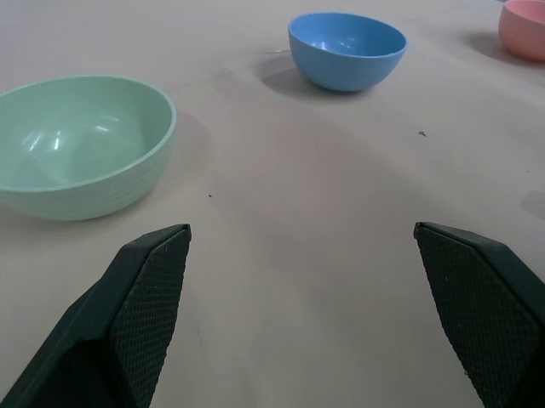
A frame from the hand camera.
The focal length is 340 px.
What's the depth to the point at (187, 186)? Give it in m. 0.255 metres.
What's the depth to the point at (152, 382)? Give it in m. 0.071 metres.
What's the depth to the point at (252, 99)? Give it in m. 0.348 metres.
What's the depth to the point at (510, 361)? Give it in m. 0.063 metres.
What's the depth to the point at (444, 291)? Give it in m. 0.087 metres.
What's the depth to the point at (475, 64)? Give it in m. 0.446 metres.
